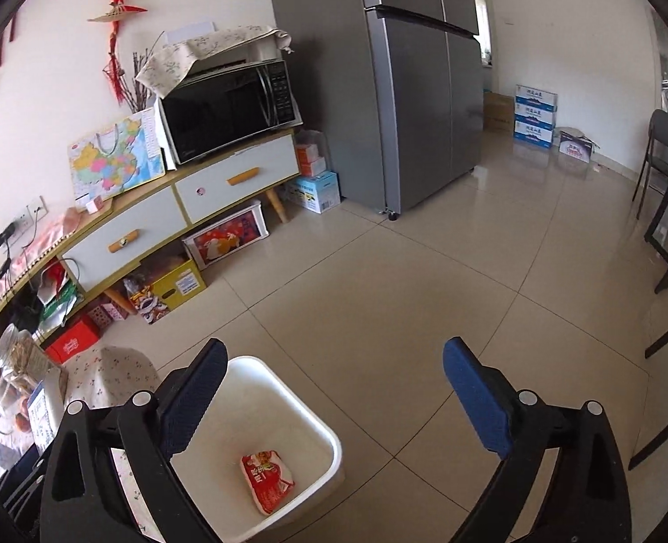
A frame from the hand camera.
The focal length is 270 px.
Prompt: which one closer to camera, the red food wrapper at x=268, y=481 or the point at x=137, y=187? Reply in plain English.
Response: Between the red food wrapper at x=268, y=481 and the point at x=137, y=187, the one more in the foreground is the red food wrapper at x=268, y=481.

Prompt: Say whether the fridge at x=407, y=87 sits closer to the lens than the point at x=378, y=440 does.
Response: no

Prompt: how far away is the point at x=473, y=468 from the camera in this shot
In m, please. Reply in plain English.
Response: Along the camera's viewing axis, the point at x=473, y=468 is 0.392 m out.

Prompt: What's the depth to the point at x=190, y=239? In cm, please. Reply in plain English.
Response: The point at x=190, y=239 lies at roughly 93.1 cm from the camera.

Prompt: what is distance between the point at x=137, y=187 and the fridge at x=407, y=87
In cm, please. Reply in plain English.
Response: In the real scene, the point at x=137, y=187 and the fridge at x=407, y=87 are separated by 102.3 cm, point to point.

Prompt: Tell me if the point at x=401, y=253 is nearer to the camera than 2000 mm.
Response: yes

